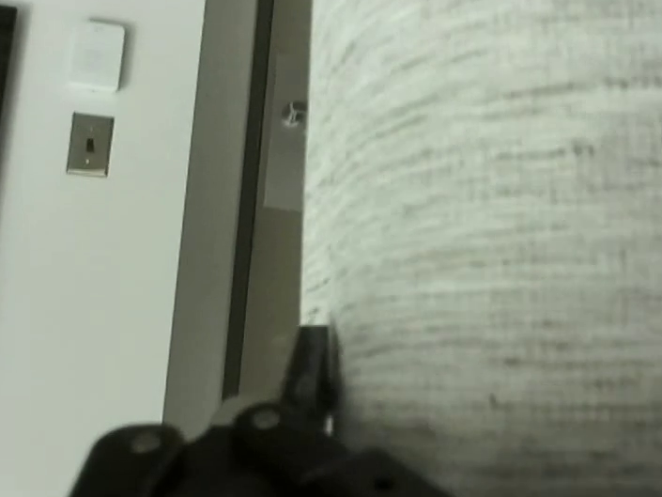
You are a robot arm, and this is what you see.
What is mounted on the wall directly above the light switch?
A small white box is mounted on the wall above the light switch.
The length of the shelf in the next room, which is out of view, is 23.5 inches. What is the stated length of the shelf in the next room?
The stated length of the shelf is 23.5 inches.
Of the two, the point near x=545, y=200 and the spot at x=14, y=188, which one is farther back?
the spot at x=14, y=188
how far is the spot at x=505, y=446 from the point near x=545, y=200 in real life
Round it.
Around 4 cm.
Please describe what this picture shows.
The picture shows a large, pale, woven-textured surface close to the camera on the right, a pale wall with a light switch on the left, and dark gripper parts along the bottom edge.
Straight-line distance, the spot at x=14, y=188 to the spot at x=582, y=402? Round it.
It comes to 138 cm.
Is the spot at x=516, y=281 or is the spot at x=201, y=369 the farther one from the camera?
It would be the spot at x=201, y=369.
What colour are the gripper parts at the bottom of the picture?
Mostly black
